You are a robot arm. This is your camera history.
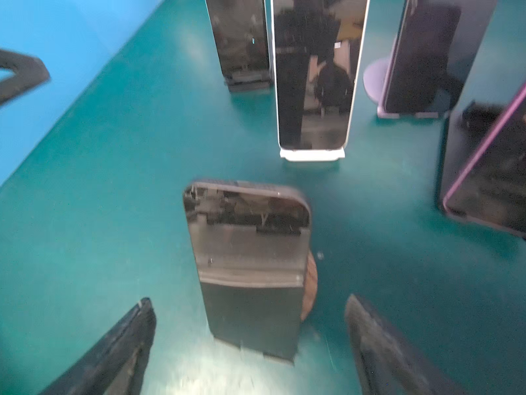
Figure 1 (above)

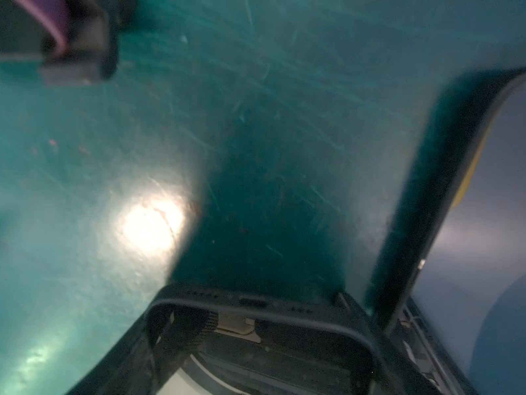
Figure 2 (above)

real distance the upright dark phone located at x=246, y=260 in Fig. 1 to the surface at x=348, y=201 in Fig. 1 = 0.15 m
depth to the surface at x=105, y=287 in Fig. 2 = 0.10 m
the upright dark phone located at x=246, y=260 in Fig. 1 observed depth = 0.14 m
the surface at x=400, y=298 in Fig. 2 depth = 0.09 m
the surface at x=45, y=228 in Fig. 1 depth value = 0.29 m
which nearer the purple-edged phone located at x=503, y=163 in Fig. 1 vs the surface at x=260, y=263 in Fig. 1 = The surface at x=260, y=263 in Fig. 1
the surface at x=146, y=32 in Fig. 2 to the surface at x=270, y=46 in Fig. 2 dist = 0.04 m
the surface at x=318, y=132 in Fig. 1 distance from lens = 0.24 m
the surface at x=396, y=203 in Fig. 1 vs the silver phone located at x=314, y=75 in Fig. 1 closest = The silver phone located at x=314, y=75 in Fig. 1
